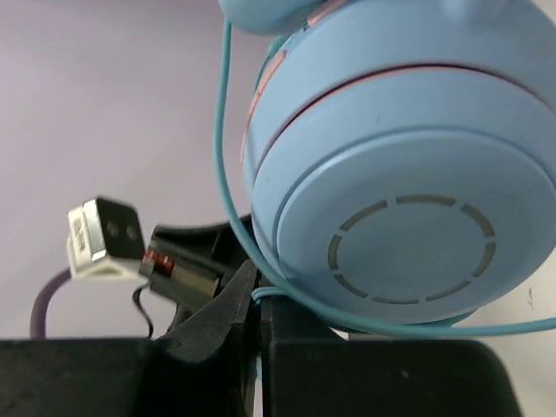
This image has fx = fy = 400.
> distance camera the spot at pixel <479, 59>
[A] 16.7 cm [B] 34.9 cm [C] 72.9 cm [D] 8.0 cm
D
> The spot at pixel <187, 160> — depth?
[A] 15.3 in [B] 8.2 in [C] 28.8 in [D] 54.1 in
C
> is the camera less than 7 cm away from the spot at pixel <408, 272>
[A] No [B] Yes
A
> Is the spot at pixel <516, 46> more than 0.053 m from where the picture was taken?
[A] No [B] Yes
B
